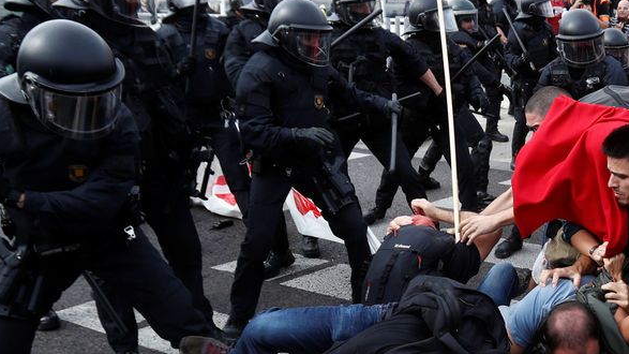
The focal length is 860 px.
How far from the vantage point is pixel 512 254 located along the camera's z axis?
255 inches

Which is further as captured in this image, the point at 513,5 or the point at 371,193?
the point at 513,5

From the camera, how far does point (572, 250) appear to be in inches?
162

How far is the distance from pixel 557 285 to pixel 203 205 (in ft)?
16.2

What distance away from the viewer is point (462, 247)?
396cm

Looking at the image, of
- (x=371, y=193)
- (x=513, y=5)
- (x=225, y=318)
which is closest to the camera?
(x=225, y=318)

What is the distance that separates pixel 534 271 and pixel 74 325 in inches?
112

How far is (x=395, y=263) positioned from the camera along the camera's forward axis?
374 cm

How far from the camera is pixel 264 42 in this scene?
5107 millimetres

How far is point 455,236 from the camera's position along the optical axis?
4.03 m

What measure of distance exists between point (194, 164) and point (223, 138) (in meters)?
1.30

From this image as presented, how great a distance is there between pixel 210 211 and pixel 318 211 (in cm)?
167

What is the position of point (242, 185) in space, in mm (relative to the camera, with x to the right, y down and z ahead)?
(-527, 60, 6308)

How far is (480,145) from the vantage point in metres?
7.57

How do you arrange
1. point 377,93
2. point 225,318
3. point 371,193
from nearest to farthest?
point 225,318 < point 377,93 < point 371,193

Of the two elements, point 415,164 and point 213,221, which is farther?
point 415,164

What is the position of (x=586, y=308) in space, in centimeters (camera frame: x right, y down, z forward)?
(102, 49, 325)

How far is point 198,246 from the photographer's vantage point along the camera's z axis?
5.15 metres

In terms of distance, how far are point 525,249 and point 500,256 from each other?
29 centimetres

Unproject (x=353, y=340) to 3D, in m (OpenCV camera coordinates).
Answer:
(0.14, 0.59, 3.09)

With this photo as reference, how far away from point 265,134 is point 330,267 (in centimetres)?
177

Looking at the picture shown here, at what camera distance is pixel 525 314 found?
141 inches

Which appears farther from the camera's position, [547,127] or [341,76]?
[341,76]
